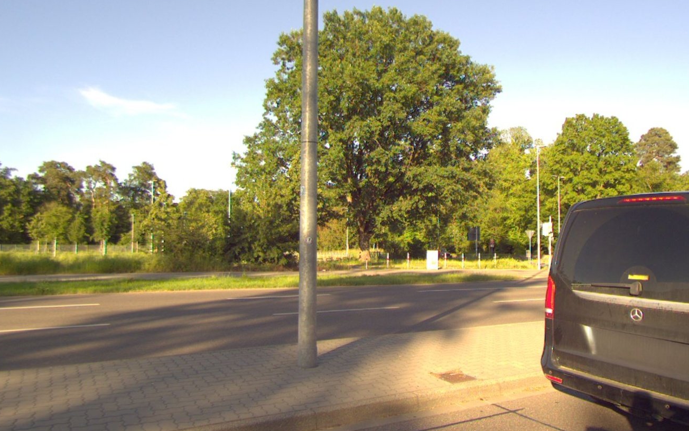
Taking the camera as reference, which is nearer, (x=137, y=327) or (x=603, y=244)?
(x=603, y=244)

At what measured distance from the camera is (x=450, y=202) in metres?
43.2

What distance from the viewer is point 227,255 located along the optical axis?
26.4m

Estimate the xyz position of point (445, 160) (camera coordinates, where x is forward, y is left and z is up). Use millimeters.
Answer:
(40427, -7870, 4116)

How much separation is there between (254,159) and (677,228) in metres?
37.4

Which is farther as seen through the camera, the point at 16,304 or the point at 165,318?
the point at 16,304

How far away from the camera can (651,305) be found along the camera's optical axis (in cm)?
344

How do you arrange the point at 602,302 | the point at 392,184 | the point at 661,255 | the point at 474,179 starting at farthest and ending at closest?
the point at 392,184 → the point at 474,179 → the point at 602,302 → the point at 661,255

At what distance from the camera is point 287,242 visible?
88.1ft

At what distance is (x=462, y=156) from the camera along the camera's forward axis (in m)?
38.5

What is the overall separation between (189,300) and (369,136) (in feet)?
88.6

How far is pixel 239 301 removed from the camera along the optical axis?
38.7 feet

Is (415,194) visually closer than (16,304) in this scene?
No

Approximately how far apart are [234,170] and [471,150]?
743 inches

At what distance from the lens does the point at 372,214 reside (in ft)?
142

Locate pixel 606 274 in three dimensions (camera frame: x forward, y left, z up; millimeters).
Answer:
(3753, -1930, -419)

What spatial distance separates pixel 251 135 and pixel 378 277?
94.8ft

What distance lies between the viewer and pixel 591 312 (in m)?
3.79

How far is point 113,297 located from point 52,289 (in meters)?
3.33

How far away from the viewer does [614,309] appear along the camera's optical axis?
12.0ft

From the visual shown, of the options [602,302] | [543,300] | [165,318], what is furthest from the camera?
[165,318]

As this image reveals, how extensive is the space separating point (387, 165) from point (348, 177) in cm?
363

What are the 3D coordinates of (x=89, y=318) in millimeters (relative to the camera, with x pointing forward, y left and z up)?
(9144, 4431, -1721)
